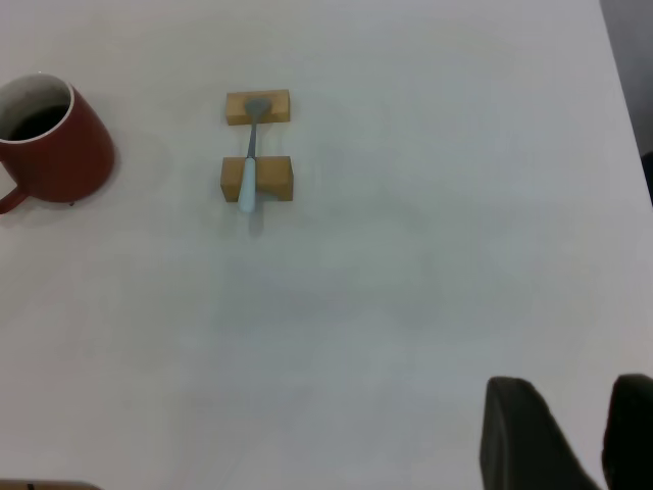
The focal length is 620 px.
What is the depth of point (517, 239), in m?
0.535
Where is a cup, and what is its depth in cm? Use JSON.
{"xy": [56, 148], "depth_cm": 51.5}
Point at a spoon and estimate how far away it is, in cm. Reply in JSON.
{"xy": [249, 154], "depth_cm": 57.8}
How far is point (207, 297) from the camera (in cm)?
52.0
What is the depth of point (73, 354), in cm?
50.0
